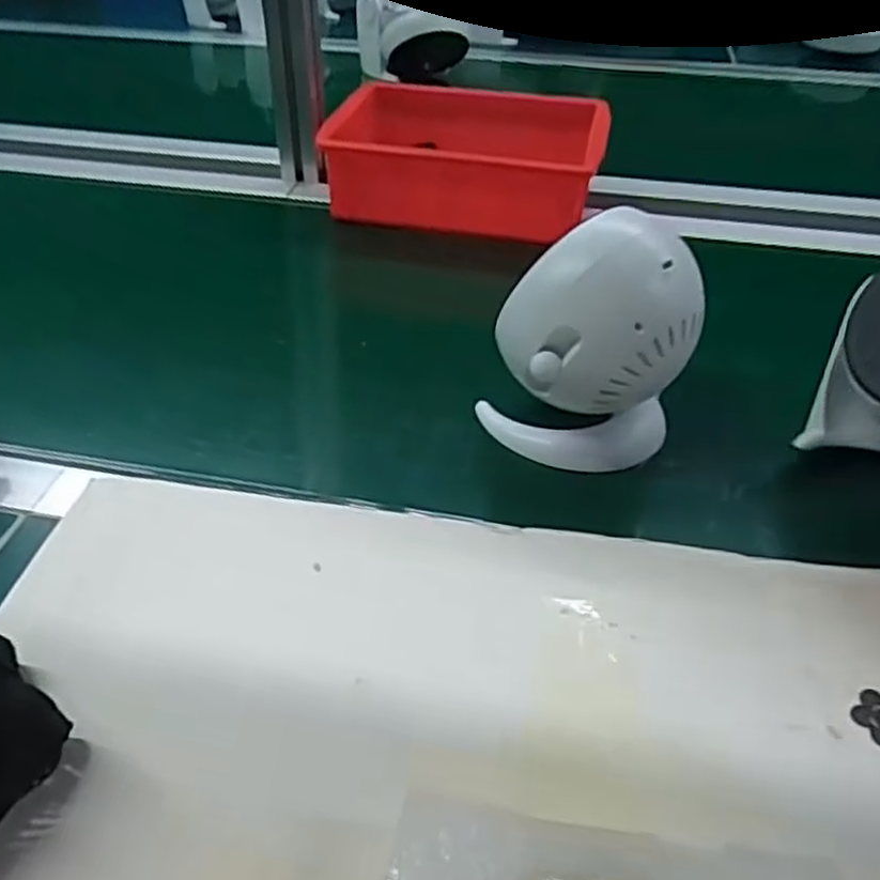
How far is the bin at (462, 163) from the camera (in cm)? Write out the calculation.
Edge pixels: (315, 135), (603, 159)
True span ≈ 27.3 cm
Apparent span = √((603 − 315)² + (159 − 135)²) = 289 px
Focal length ≈ 780 px
Distance = focal length × true span / apparent span = 780 × 27.3 / 289 = 73.7 cm
